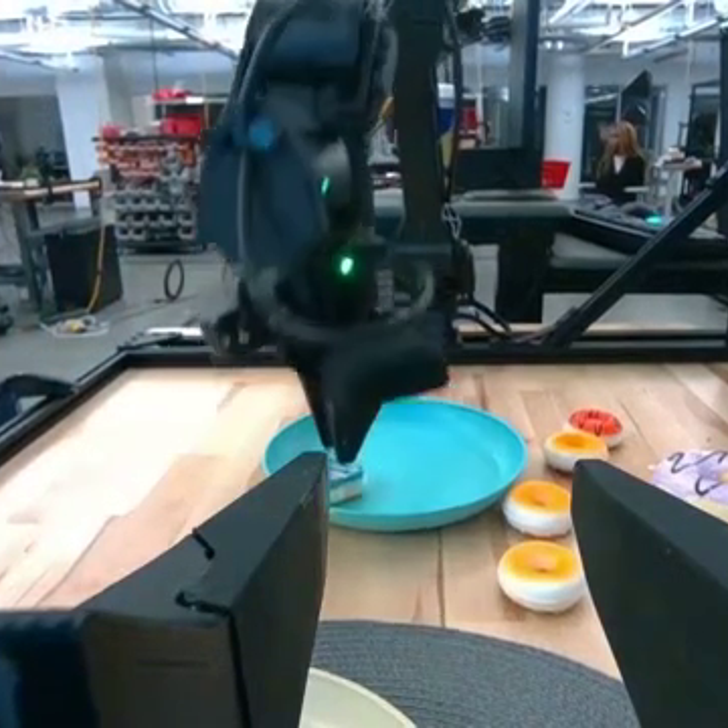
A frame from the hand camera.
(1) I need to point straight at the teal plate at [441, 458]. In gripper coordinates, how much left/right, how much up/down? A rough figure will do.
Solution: right by 2 cm / down by 18 cm
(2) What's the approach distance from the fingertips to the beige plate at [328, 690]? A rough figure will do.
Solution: 11 cm
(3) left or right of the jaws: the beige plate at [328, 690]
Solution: left
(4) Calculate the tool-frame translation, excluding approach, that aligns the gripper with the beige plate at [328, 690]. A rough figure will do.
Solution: left by 4 cm / down by 16 cm
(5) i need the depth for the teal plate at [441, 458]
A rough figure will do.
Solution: 50 cm
